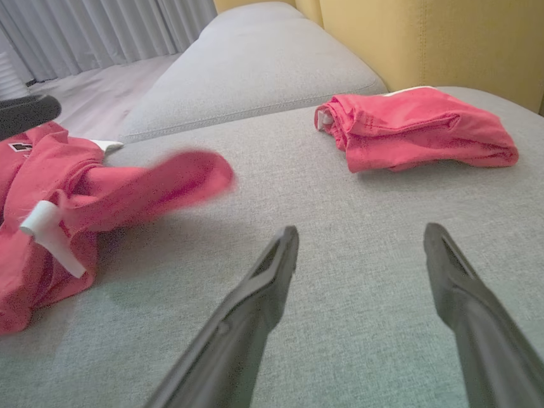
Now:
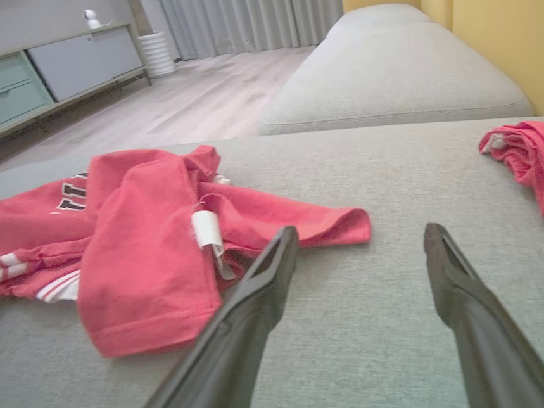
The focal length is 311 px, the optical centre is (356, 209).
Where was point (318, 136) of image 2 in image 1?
[168, 138]
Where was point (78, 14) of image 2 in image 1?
out of view
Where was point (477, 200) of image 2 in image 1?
[306, 170]
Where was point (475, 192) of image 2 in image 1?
[306, 163]
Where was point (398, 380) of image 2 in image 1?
hidden
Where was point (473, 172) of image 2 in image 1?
[307, 147]
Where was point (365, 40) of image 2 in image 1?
[232, 40]
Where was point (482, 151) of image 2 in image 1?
[318, 129]
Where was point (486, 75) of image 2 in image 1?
[344, 63]
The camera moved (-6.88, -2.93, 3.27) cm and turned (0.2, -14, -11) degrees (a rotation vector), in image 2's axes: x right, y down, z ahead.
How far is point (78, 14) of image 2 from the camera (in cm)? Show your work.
Same point in image 1: out of view, so can't triangulate
Depth by eye ≈ 225.7 cm
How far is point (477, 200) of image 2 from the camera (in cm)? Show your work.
Same point in image 1: (306, 170)
Lens distortion: small
Without the rotation = (306, 170) rotated by (-0.2, 14, 11) degrees = (390, 170)
Shift in x = 390 − 477 = -87 px
Pixels from centre = 390 − 356 = 34 px
Depth = (focal length × move right − pixels from centre × move ahead) / shift = (311 × (-6.88) − 34 × 3.27) / (-87) = (-2139.68 − 111.18) / (-87) = -2250.86 / (-87) = 25.9 cm
